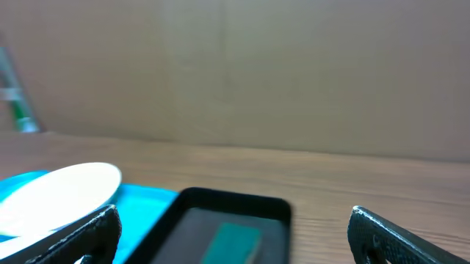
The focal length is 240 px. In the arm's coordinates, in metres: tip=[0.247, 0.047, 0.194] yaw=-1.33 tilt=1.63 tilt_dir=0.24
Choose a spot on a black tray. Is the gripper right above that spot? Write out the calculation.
Black tray: pixel (177, 240)
Going straight down, the gripper lands: below the image
Offset right in the image ~ -0.091 m
Offset up in the image ~ 0.190 m
Image right, in the arm's axes = (cos(yaw), sin(yaw)) = (cos(-1.33), sin(-1.33)) = (0.238, -0.971)
Image up, in the arm's axes = (-sin(yaw), cos(yaw)) = (0.971, 0.238)
Move = offset right * image right + offset up * image up = -0.091 * (0.238, -0.971) + 0.190 * (0.971, 0.238) = (0.163, 0.134) m
Target = tip + move = (0.247, 0.047) + (0.163, 0.134) = (0.410, 0.181) m
Length of the move = sqrt(0.163**2 + 0.134**2) = 0.211 m
Lined up (within 0.02 m)? 0.211 >= 0.02, so no
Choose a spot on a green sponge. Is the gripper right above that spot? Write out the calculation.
Green sponge: pixel (233, 246)
Going straight down, the gripper lands: below the image
Offset right in the image ~ -0.007 m
Offset up in the image ~ 0.152 m
Image right, in the arm's axes = (cos(yaw), sin(yaw)) = (cos(-1.33), sin(-1.33)) = (0.238, -0.971)
Image up, in the arm's axes = (-sin(yaw), cos(yaw)) = (0.971, 0.238)
Move = offset right * image right + offset up * image up = -0.007 * (0.238, -0.971) + 0.152 * (0.971, 0.238) = (0.146, 0.043) m
Target = tip + move = (0.247, 0.047) + (0.146, 0.043) = (0.393, 0.090) m
Length of the move = sqrt(0.146**2 + 0.043**2) = 0.152 m
Lined up (within 0.02 m)? 0.152 >= 0.02, so no
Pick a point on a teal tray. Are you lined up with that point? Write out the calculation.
Teal tray: pixel (142, 202)
Going straight down, the gripper lands: below the image
Offset right in the image ~ -0.176 m
Offset up in the image ~ 0.282 m
Image right, in the arm's axes = (cos(yaw), sin(yaw)) = (cos(-1.33), sin(-1.33)) = (0.238, -0.971)
Image up, in the arm's axes = (-sin(yaw), cos(yaw)) = (0.971, 0.238)
Move = offset right * image right + offset up * image up = -0.176 * (0.238, -0.971) + 0.282 * (0.971, 0.238) = (0.232, 0.238) m
Target = tip + move = (0.247, 0.047) + (0.232, 0.238) = (0.479, 0.285) m
Length of the move = sqrt(0.232**2 + 0.238**2) = 0.332 m
Lined up (within 0.02 m)? 0.332 >= 0.02, so no
